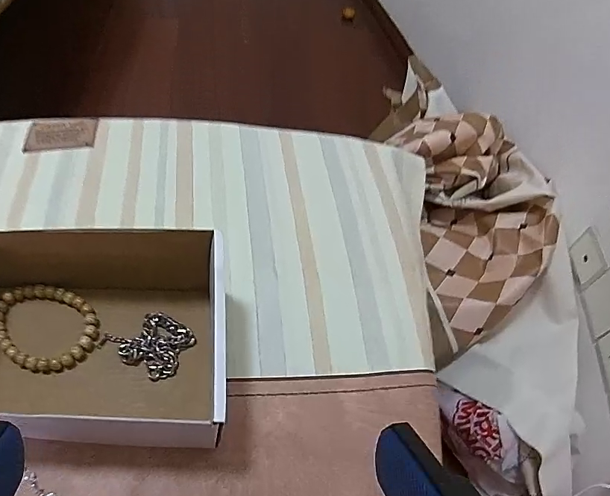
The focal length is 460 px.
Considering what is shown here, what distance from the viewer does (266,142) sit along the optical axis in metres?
0.436

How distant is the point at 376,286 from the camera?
36.3 centimetres

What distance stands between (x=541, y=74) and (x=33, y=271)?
0.940m

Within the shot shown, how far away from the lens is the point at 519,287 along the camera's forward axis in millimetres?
675

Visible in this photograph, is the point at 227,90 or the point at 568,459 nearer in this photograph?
the point at 568,459

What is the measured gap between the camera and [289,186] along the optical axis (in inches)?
16.05

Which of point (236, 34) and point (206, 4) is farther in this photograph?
point (206, 4)

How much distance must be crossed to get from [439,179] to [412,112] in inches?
8.38

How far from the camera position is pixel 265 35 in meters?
1.443

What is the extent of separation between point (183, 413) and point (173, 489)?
51mm

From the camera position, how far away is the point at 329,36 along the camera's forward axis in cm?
151.1

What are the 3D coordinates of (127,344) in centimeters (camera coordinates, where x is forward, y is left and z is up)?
(29.0, 12.0, -6.5)

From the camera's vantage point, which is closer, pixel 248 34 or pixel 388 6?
pixel 248 34

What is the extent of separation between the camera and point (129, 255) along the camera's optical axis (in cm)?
28.3

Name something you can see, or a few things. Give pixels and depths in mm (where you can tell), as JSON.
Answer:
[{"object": "open cardboard box", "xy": [83, 423], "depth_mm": 201}, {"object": "wooden bead bracelet", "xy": [46, 327]}, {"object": "heaped silver chain", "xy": [157, 349]}]

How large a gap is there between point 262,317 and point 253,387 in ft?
0.176

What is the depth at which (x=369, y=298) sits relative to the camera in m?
0.355

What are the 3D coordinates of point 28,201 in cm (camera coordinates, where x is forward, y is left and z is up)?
(34.8, 23.7, 4.7)
